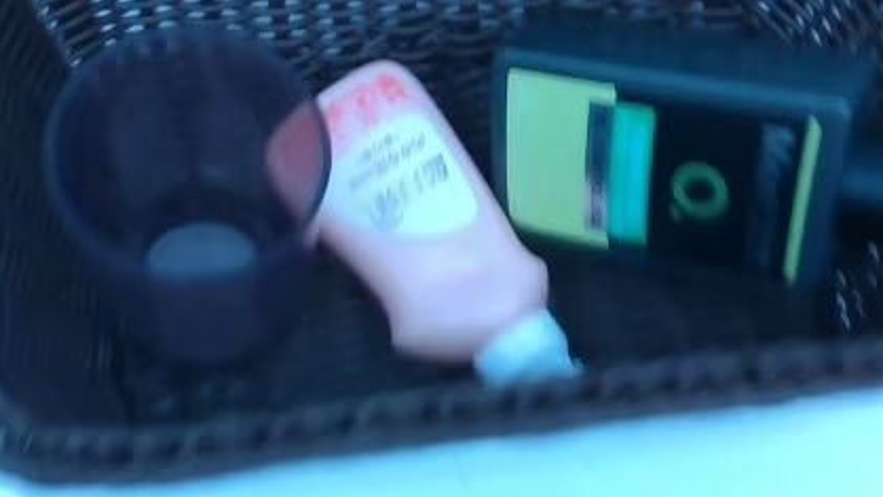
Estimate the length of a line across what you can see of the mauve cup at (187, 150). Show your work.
Actual span ~ 9.3 cm
Opposite edges: (135, 340), (221, 30)
Span in pixels = sqrt((221 - 135)**2 + (340 - 30)**2) = 322 px
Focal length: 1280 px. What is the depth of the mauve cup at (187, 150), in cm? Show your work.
Distance from the camera = focal length * actual span / span in pixels = 1280 * 9.3 / 322 = 37.0 cm
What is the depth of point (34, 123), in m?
0.397
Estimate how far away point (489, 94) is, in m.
0.428
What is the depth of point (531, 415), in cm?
30.6
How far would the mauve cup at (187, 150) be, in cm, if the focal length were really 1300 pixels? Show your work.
Distance from the camera = focal length * actual span / span in pixels = 1300 * 9.3 / 322 = 37.5 cm
